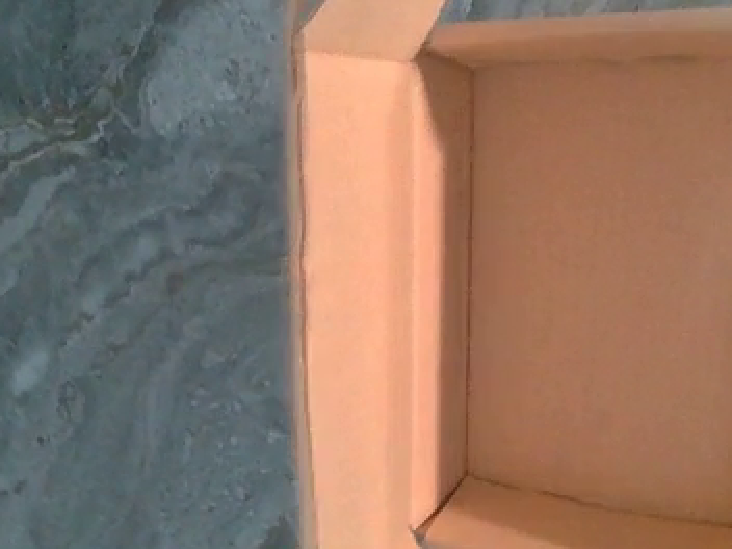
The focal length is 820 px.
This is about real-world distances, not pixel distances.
Straight-line distance, the point at <498, 152> to the point at <125, 184>: 149 millimetres.
Ranking the point at <730, 290> and the point at <125, 184> by depth, the farther comes out as the point at <125, 184>.
The z-distance from the camera to the point at <498, 152> is 262 millimetres.
Seen from the camera, the point at <221, 90> lies at a depth of 297 millimetres.
